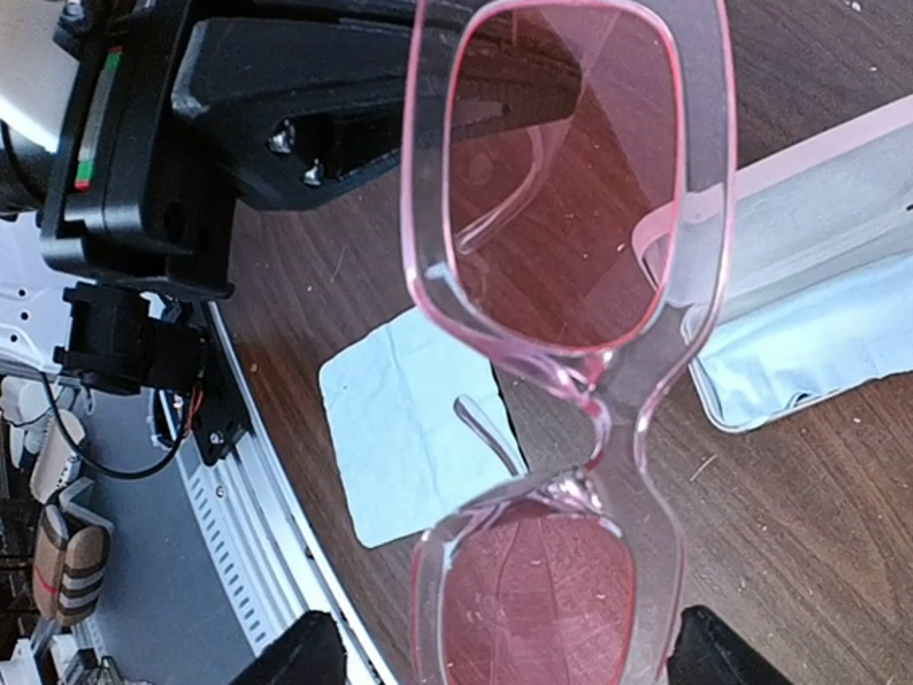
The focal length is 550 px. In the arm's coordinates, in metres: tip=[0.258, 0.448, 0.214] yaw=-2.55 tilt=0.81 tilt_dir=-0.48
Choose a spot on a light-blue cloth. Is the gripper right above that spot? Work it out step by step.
Light-blue cloth: pixel (415, 463)
Going straight down, the gripper lands at: (505, 640)
Offset right in the picture ≈ -0.158 m
Offset up in the picture ≈ 0.050 m
Picture right, in the arm's axes = (cos(yaw), sin(yaw)) = (cos(-2.55), sin(-2.55)) = (-0.830, -0.558)
Picture up, in the arm's axes = (-sin(yaw), cos(yaw)) = (0.558, -0.830)
Move = offset right × picture right + offset up × picture up = -0.158 × (-0.830, -0.558) + 0.050 × (0.558, -0.830) = (0.159, 0.047) m
Goal = tip + move = (0.258, 0.448) + (0.159, 0.047) = (0.417, 0.495) m
Length of the move = √(0.159² + 0.047²) = 0.166 m
Lined up (within 0.02 m)? 0.166 ≥ 0.02, so no
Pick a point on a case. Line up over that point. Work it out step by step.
Case: pixel (828, 207)
Going straight down, the gripper lands at: (505, 640)
Offset right in the picture ≈ 0.096 m
Offset up in the picture ≈ 0.147 m
Picture right, in the arm's axes = (cos(yaw), sin(yaw)) = (cos(-2.55), sin(-2.55)) = (-0.830, -0.558)
Picture up, in the arm's axes = (-sin(yaw), cos(yaw)) = (0.558, -0.830)
Move = offset right × picture right + offset up × picture up = 0.096 × (-0.830, -0.558) + 0.147 × (0.558, -0.830) = (0.002, -0.176) m
Goal = tip + move = (0.258, 0.448) + (0.002, -0.176) = (0.260, 0.272) m
Length of the move = √(0.002² + (-0.176)²) = 0.176 m
Lined up to begin with (within 0.02 m)? 0.176 ≥ 0.02, so no
